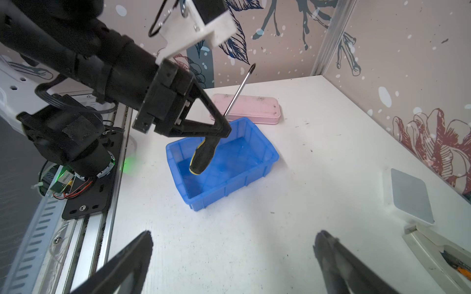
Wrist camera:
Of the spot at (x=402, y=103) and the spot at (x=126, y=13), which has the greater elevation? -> It's the spot at (x=126, y=13).
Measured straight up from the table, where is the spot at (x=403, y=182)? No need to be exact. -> Its height is 23 mm.
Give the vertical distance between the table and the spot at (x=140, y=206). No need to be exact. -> Its height is 0 mm.
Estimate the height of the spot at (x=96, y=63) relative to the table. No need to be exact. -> Its height is 249 mm.
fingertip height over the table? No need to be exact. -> The drop is 213 mm.
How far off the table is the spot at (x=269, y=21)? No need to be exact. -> Its height is 164 mm.
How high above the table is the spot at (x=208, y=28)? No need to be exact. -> Its height is 264 mm.
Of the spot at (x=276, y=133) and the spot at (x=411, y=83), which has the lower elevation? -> It's the spot at (x=276, y=133).
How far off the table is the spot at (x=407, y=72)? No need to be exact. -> Its height is 122 mm.
